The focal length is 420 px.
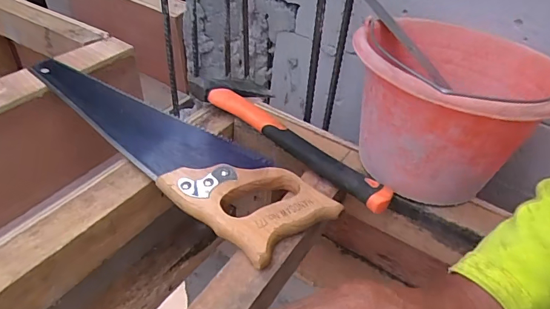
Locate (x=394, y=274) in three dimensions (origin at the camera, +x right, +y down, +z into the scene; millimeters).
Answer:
(188, 189, 669)

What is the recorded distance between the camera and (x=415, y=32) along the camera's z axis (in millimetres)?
579

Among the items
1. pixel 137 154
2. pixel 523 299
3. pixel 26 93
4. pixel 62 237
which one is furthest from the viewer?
pixel 26 93

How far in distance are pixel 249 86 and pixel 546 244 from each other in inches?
19.79

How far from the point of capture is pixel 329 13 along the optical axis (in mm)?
692

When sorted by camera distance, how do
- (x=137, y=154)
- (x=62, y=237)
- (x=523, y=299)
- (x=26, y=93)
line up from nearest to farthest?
(x=523, y=299), (x=62, y=237), (x=137, y=154), (x=26, y=93)

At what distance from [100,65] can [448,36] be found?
54.2cm

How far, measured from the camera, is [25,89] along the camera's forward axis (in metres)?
0.639

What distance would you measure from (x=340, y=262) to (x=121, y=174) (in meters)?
0.377

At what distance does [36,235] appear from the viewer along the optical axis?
0.450 metres

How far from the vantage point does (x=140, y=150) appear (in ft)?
1.785

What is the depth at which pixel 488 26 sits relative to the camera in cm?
56.8

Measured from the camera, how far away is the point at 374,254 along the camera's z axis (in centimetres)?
67.6

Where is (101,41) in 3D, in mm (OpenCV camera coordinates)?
(-310, -202, 760)

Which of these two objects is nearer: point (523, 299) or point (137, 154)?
point (523, 299)

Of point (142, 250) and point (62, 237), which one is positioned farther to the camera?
point (142, 250)

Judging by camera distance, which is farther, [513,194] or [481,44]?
[513,194]

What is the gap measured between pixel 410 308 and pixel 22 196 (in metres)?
0.693

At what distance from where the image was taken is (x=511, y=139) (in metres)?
0.430

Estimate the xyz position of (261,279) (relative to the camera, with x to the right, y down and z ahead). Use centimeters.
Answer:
(-1.3, 12.2, 41.8)

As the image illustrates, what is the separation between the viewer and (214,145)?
0.560m

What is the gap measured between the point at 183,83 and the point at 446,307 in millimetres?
814

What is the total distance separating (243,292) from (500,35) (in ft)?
1.530
